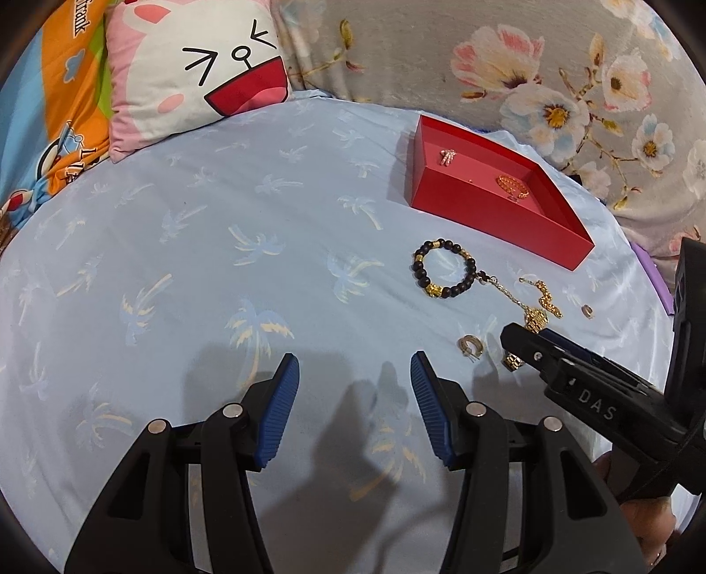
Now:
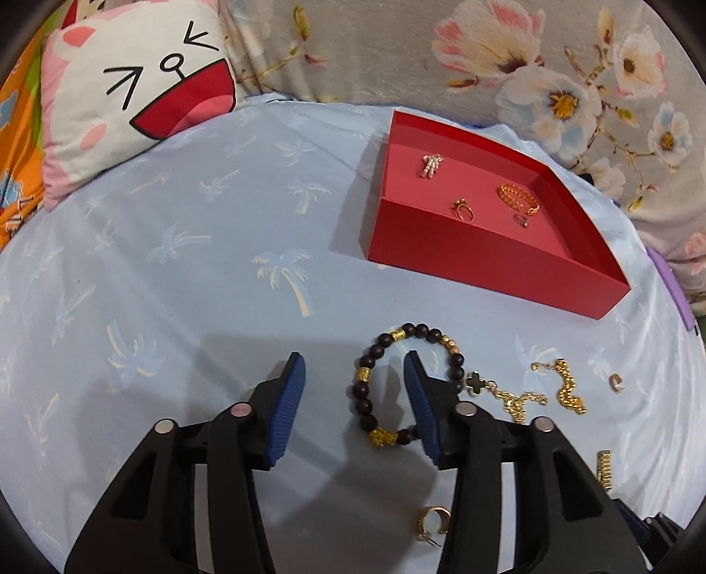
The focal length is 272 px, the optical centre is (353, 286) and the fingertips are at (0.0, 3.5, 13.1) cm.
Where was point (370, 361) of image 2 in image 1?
[421, 252]
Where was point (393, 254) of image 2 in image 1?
[429, 205]
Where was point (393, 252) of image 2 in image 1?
[429, 203]
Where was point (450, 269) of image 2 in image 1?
[465, 219]
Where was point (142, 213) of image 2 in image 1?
[234, 165]
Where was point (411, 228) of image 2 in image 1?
[442, 187]
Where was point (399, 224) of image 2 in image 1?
[434, 185]
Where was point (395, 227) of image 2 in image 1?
[431, 187]
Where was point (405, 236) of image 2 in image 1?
[437, 192]
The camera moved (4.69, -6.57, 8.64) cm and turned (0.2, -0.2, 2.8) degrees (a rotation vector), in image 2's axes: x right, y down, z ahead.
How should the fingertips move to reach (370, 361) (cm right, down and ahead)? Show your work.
In image 1: (421, 252)
Lens distortion: small
Corrected for the turn = (421, 252) rotated by (-0.2, 0.2, -2.8) degrees = (420, 250)
Disparity in y = 250 - 361 = -111 px
Pixels from centre = 250 - 286 = -36 px
Depth = (focal length * move down - pixels from centre * move ahead) / disparity = (272 * (-6.57) - (-36) * 8.64) / (-111) = (-1787.04 - (-311.04)) / (-111) = -1476 / (-111) = 13.3 cm
Right of the camera = (x - centre x) * depth / focal length = (370 - 353) * 13.3 / 272 = 0.8 cm
Down from the camera = (y - centre y) * depth / focal length = (361 - 286) * 13.3 / 272 = 3.7 cm
From the fingertips = (right, down, depth) - fingertips = (0.8, 3.7, 13.3) - (0.0, 3.5, 13.1) = (0.8, 0.2, 0.2) cm
Would closing now pinch that exact spot? yes
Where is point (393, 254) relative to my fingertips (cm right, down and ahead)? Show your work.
In image 1: (429, 205)
Lens distortion: too large to triangulate
Estimated depth ~ 17.3 cm
Right of the camera = (x - centre x) * depth / focal length = (393 - 353) * 17.3 / 272 = 2.5 cm
Down from the camera = (y - centre y) * depth / focal length = (254 - 286) * 17.3 / 272 = -2.0 cm
From the fingertips = (right, down, depth) - fingertips = (2.5, -2.0, 17.3) - (0.0, 3.5, 13.1) = (2.5, -5.5, 4.2) cm
Would closing now pinch that exact spot? no
